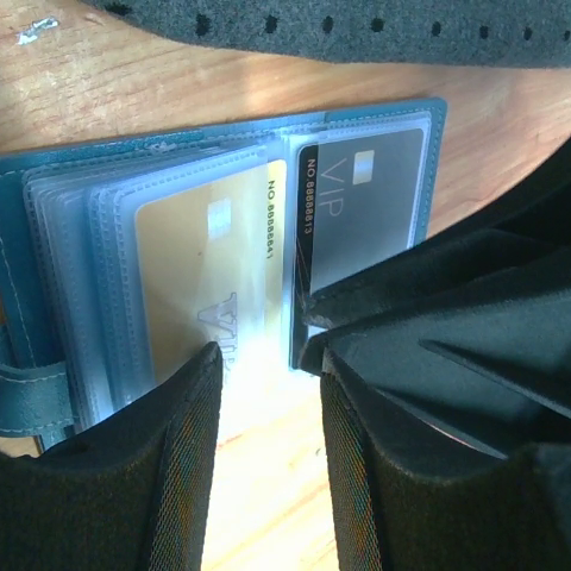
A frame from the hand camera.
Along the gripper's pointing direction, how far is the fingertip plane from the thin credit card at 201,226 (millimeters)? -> 17 millimeters
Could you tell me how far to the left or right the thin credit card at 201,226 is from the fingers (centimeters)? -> 1.7 centimeters left
